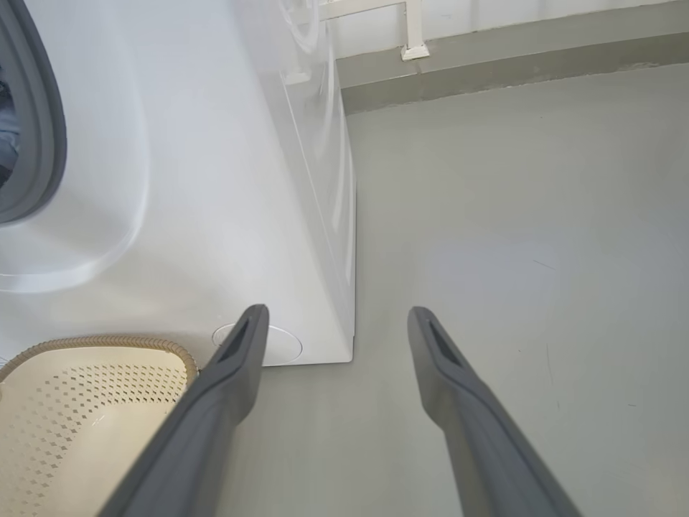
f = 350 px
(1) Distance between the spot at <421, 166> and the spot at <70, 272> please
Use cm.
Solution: 62.2 cm
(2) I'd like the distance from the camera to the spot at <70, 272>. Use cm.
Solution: 34.1 cm
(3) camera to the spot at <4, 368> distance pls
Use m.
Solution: 0.396 m
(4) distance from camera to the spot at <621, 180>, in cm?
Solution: 59.9 cm
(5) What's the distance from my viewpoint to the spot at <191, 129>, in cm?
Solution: 21.5 cm
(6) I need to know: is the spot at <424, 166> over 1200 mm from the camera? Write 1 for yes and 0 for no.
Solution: 0
